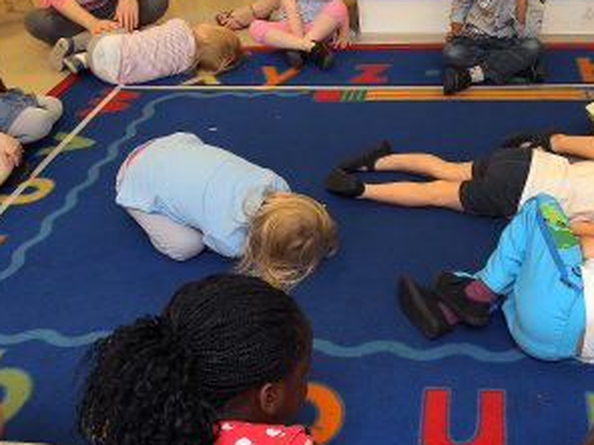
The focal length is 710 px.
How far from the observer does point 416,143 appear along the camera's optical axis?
2580mm

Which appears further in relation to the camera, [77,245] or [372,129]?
[372,129]

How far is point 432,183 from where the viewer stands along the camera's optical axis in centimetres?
224

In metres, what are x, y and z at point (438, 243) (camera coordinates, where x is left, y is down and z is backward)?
(-0.42, 0.06, -2.07)

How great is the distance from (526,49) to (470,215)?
1.16 meters

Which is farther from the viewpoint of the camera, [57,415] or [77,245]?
[77,245]

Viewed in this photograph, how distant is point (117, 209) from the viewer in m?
2.45

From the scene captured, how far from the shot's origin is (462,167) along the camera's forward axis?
2.29 m

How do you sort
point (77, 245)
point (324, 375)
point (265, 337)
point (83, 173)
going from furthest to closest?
point (83, 173) → point (77, 245) → point (324, 375) → point (265, 337)

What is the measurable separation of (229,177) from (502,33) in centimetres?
165

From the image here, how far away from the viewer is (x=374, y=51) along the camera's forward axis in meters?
3.48

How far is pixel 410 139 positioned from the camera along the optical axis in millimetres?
2610

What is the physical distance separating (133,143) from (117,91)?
1.94 ft

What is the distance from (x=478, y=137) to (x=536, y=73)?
0.63 meters

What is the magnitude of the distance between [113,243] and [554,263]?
4.44ft

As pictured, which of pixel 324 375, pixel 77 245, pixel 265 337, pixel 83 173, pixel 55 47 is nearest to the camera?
pixel 265 337

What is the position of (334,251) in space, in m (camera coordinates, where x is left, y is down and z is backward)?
(-0.12, 0.08, -2.08)

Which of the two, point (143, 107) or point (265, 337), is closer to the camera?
point (265, 337)

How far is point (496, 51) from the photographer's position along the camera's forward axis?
119 inches

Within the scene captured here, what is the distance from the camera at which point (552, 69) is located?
10.1 feet

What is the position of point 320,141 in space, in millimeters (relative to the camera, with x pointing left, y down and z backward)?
(-99, -306, -2690)

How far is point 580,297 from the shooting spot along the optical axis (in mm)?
1489

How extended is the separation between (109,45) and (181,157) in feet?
4.94
